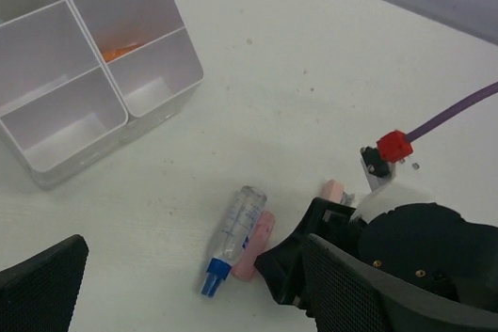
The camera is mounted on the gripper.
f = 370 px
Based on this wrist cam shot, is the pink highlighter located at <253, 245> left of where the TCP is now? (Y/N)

N

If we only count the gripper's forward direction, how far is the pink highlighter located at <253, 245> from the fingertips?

15.2 cm

